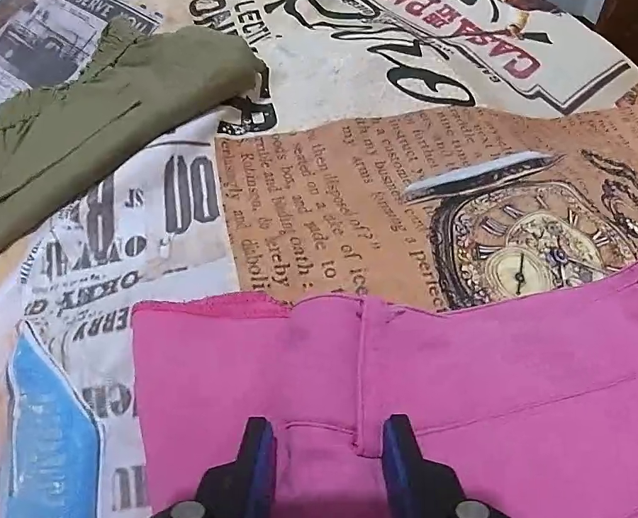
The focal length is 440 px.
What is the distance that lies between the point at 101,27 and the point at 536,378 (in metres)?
0.519

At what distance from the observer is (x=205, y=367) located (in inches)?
5.07

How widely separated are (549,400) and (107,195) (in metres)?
0.229

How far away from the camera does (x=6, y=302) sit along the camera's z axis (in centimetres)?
17.7

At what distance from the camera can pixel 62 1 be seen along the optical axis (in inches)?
15.74

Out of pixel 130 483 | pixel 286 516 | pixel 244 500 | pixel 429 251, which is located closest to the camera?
pixel 244 500

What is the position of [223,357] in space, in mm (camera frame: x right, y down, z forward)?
(-30, 30, 132)

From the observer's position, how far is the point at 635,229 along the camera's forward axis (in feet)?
0.733

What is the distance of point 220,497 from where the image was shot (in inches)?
3.06

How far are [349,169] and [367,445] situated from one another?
0.178m

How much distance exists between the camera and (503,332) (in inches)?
5.85

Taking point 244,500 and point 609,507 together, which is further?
point 609,507

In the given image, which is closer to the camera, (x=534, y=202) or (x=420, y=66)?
(x=534, y=202)

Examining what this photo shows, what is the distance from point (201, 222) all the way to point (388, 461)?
0.523ft

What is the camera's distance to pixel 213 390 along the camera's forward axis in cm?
12.3

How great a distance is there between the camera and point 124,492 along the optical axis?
11.6cm

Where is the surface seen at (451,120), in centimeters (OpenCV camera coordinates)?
(8.8, -9.6, 27.7)
